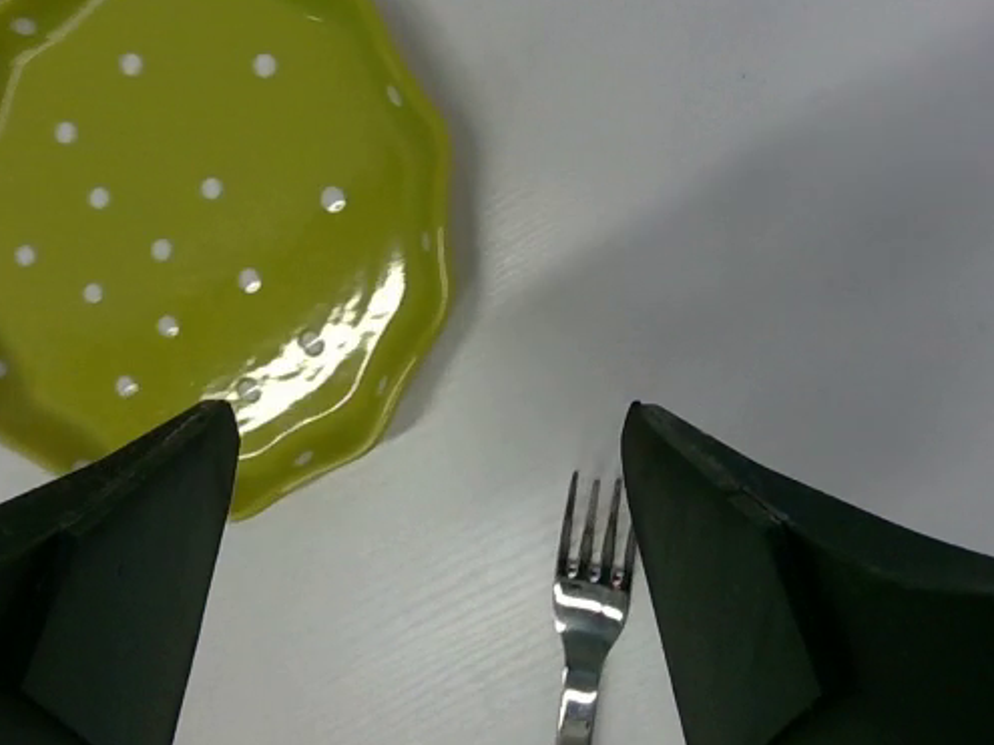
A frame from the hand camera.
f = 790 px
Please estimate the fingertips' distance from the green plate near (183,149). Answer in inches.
6.4 inches
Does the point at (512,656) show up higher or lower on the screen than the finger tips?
lower
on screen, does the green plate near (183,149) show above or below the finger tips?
above
